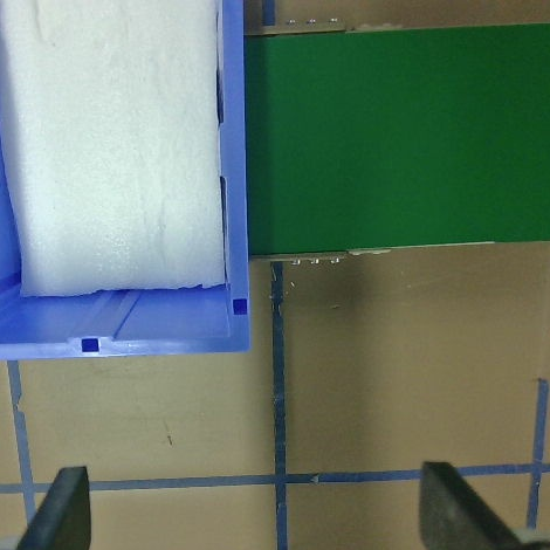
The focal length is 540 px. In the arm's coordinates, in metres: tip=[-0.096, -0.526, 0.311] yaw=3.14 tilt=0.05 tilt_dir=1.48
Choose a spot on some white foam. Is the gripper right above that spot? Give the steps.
White foam: at (107, 96)
Spot straight below the gripper: (231, 327)
Offset right in the image ≈ -0.088 m
Offset up in the image ≈ 0.157 m
Image right, in the arm's axes = (cos(yaw), sin(yaw)) = (cos(3.14), sin(3.14)) = (-1.000, 0.002)
Image up, in the arm's axes = (-sin(yaw), cos(yaw)) = (-0.002, -1.000)
Move = offset right × image right + offset up × image up = -0.088 × (-1.000, 0.002) + 0.157 × (-0.002, -1.000) = (0.088, -0.157) m
Goal = tip + move = (-0.096, -0.526) + (0.088, -0.157) = (-0.008, -0.683) m
Distance to move = √(0.088² + (-0.157)²) = 0.180 m
Lined up (within 0.02 m)? 0.180 ≥ 0.02, so no
